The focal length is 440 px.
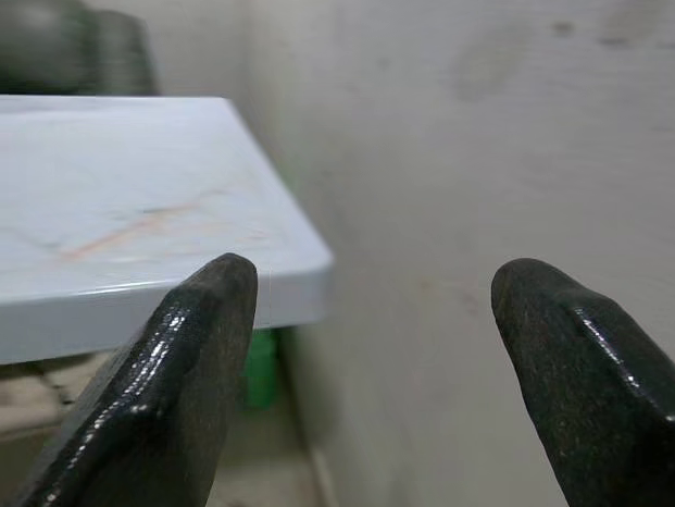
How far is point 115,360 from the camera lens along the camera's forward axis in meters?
0.064

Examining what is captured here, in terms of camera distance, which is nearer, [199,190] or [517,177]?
[517,177]

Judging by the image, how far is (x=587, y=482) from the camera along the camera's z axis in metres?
0.067

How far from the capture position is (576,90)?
24.4cm

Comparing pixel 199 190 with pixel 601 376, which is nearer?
pixel 601 376

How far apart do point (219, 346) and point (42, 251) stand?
266 millimetres

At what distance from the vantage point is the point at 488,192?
0.324 meters

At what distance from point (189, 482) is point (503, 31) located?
32.2cm

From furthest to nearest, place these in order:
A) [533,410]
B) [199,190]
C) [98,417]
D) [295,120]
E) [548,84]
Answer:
[295,120] → [199,190] → [548,84] → [533,410] → [98,417]

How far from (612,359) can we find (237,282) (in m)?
0.064

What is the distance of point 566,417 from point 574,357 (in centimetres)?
1.1

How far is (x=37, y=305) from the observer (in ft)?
0.789

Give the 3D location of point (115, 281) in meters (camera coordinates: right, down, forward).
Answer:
(-0.126, 0.016, 0.253)

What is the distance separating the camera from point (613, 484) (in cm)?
6.2

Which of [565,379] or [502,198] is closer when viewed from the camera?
[565,379]

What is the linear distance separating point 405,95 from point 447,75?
0.082 metres

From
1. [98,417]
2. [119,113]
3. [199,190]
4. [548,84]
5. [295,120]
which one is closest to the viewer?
[98,417]

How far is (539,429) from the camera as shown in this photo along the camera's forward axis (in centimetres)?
8.1

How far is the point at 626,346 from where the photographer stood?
0.209 ft

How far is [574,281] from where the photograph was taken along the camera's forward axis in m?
0.083

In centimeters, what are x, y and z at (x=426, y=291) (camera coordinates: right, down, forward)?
(8.6, 3.6, 42.4)

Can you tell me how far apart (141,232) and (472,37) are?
11.08 inches

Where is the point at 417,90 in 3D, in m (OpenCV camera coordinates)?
(0.077, -0.154, 0.418)
